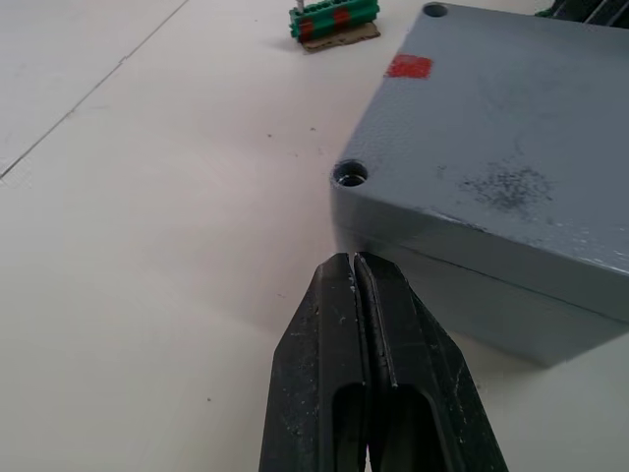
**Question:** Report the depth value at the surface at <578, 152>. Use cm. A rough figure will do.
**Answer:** roughly 8 cm

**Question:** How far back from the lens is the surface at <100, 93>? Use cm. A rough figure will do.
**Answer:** roughly 22 cm

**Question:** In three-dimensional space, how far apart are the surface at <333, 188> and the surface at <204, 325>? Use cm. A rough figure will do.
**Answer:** roughly 8 cm

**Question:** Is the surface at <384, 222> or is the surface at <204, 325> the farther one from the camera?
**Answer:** the surface at <204, 325>

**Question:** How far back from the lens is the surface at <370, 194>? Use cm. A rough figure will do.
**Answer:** roughly 8 cm

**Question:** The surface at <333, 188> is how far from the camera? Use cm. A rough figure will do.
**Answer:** roughly 8 cm

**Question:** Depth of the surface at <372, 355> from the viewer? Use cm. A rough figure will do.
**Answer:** roughly 7 cm

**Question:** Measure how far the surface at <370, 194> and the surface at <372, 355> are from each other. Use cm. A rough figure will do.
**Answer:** roughly 3 cm

